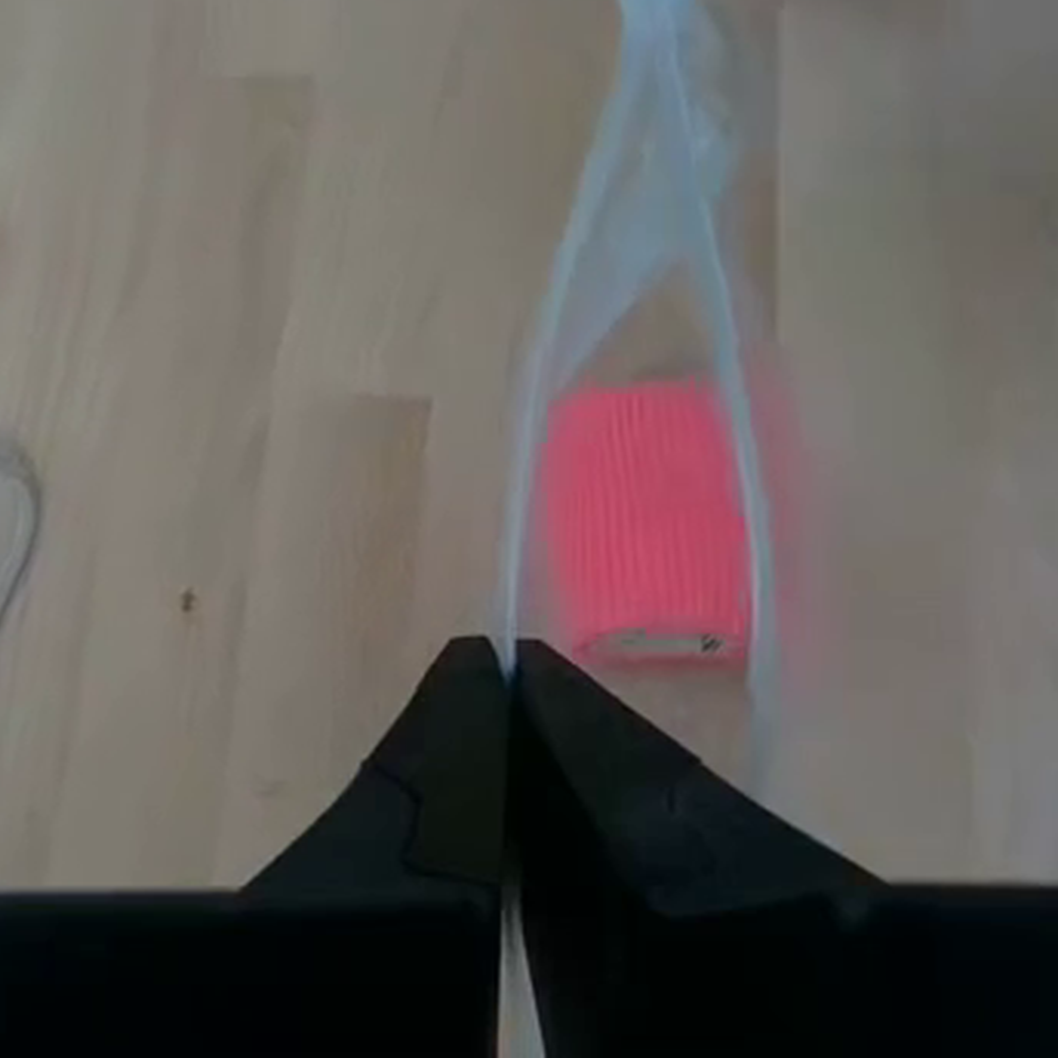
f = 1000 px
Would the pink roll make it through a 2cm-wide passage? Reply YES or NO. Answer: NO
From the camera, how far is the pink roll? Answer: about 23.9cm
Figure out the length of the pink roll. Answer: about 7.1cm
